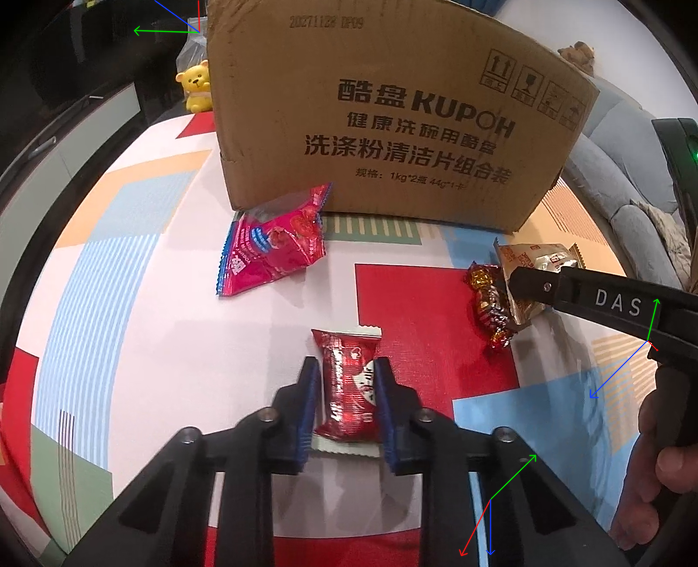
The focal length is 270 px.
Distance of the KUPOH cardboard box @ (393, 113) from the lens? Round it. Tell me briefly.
The KUPOH cardboard box @ (393, 113) sits about 11 centimetres away.
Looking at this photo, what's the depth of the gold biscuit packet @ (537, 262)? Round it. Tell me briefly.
It's roughly 14 centimetres from the lens.
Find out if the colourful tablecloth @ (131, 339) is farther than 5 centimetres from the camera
yep
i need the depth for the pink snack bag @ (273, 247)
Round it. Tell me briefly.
13 centimetres.
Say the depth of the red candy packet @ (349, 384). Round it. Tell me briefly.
Looks like 11 centimetres.
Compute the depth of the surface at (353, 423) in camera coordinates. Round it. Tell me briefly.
Depth: 10 centimetres.
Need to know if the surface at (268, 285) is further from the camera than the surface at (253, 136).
yep
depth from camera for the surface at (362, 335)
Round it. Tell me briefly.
The depth is 13 centimetres.
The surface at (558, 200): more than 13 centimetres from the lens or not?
yep
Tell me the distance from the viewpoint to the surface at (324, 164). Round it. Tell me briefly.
About 14 centimetres.
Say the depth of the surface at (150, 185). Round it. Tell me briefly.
19 centimetres or so.
